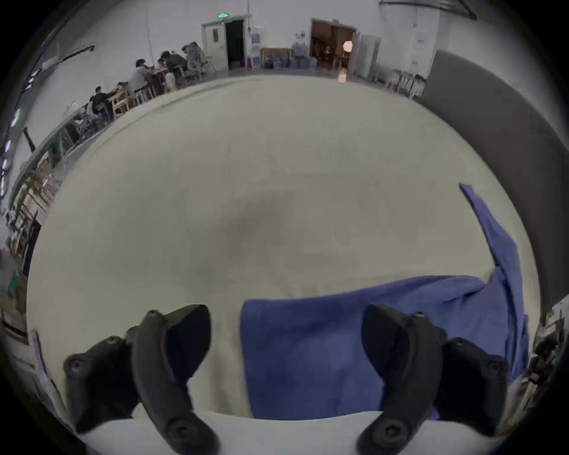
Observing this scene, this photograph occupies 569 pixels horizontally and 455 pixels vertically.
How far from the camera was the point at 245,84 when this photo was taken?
463 mm

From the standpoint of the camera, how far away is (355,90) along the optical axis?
48.8cm

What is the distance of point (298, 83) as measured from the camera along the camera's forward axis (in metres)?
0.474

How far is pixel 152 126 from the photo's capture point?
306 mm
